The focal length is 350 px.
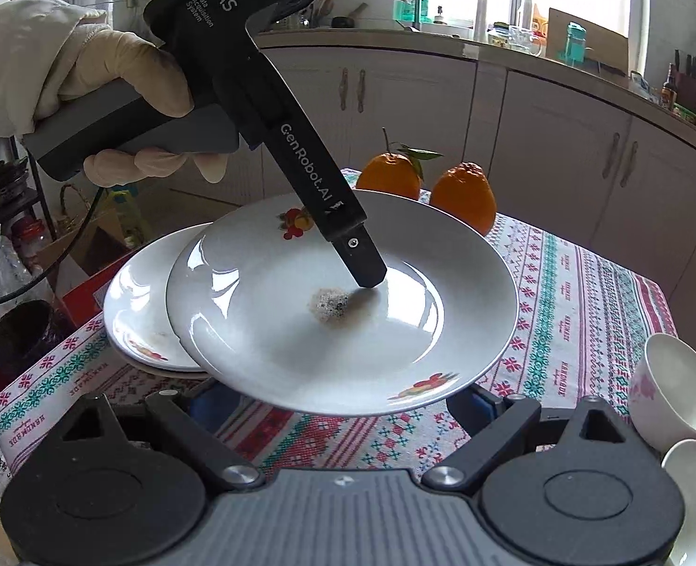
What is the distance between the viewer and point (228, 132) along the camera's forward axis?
156mm

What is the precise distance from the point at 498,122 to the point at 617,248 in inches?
21.27

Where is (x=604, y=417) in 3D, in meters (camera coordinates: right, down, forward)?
(0.068, 0.035, 0.069)

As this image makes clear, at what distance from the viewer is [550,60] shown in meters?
0.67

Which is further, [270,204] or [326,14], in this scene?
[326,14]

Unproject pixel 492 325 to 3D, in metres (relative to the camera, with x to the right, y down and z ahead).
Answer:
(0.062, 0.018, 0.141)

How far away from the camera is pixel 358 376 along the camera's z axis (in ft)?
0.46

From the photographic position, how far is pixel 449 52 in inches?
30.94

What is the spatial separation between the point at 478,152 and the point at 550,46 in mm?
623

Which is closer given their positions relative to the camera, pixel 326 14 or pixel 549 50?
pixel 549 50

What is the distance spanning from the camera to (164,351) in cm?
22.7

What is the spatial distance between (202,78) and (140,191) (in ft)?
5.47

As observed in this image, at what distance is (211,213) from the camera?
155.9 centimetres

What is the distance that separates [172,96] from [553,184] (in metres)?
1.03

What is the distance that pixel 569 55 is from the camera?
82.3 cm

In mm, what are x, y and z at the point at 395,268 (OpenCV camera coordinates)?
(26, -8, 192)

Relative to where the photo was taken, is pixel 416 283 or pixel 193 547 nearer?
pixel 193 547

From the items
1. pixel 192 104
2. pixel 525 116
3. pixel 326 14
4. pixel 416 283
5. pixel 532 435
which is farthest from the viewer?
pixel 326 14

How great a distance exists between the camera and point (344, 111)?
1.05m

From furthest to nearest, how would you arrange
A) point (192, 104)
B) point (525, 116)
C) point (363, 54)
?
point (363, 54) > point (525, 116) > point (192, 104)

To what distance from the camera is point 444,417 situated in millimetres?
216

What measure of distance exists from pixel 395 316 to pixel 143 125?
0.16 m

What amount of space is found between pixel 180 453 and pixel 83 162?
0.17 meters
